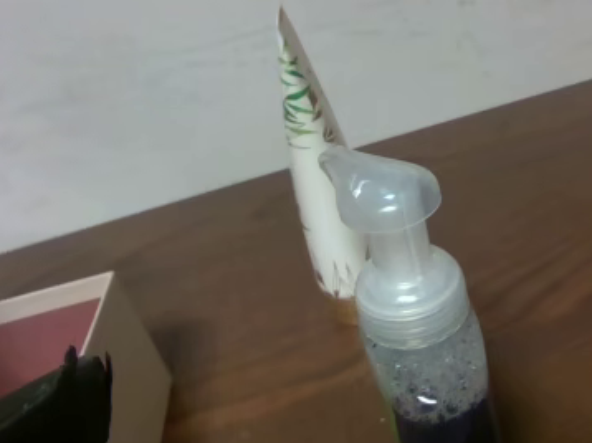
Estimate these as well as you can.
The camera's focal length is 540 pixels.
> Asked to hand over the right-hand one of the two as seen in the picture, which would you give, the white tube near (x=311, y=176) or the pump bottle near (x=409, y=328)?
The pump bottle
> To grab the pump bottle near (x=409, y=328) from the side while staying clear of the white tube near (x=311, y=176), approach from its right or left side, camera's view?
Right
